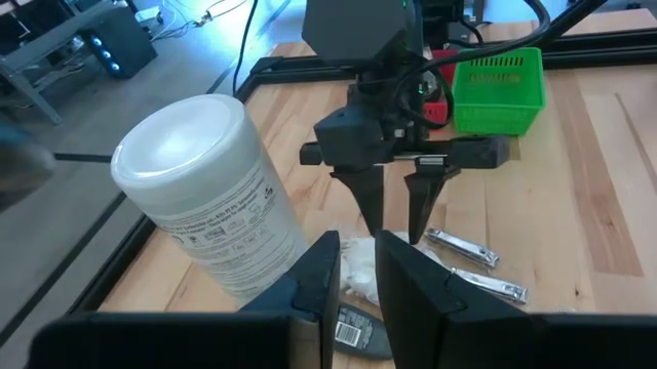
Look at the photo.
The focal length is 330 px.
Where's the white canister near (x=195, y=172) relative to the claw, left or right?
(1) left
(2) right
1

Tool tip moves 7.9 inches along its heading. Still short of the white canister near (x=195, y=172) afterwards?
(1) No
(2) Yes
1

